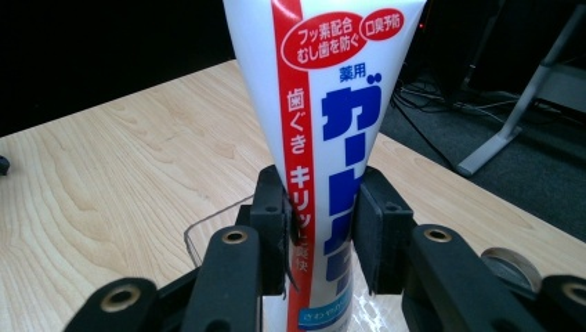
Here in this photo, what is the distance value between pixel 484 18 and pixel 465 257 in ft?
5.777

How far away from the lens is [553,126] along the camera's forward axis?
1551 mm

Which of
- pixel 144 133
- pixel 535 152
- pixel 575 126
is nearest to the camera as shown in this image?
pixel 144 133

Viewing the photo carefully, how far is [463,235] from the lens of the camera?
11.80 inches

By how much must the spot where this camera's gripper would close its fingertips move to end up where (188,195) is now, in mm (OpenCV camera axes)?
(-125, 24, 224)

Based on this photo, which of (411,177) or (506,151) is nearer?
(411,177)

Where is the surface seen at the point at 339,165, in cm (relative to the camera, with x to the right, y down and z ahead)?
(1.3, 0.0, 8.0)

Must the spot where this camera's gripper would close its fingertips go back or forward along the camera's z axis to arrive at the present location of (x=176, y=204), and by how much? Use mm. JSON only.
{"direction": "forward", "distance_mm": 215}

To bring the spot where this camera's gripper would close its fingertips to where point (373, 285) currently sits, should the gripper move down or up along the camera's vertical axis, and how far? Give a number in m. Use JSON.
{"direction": "down", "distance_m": 0.024}

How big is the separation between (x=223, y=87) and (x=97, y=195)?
265mm

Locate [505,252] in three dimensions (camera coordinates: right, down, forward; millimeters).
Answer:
(207, 83, 288)

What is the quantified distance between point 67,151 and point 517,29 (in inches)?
75.41

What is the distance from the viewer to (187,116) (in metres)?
0.451

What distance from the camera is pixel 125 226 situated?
306 mm

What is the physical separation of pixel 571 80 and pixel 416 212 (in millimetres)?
1407

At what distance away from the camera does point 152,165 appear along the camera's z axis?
14.69 inches

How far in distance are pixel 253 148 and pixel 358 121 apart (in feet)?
1.081

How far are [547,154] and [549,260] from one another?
1.475 metres

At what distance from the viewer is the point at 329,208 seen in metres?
0.086

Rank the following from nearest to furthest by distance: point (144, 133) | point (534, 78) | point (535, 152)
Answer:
point (144, 133) → point (534, 78) → point (535, 152)

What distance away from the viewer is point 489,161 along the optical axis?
1.348 meters

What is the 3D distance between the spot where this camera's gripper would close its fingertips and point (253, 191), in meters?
0.237

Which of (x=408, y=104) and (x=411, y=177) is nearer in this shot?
(x=411, y=177)

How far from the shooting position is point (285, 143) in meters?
0.076

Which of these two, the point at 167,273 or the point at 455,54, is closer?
the point at 167,273

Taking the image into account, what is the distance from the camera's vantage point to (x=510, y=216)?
0.318 metres

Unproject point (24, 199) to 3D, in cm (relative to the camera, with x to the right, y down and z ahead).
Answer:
(-29.8, 3.7, 33.1)
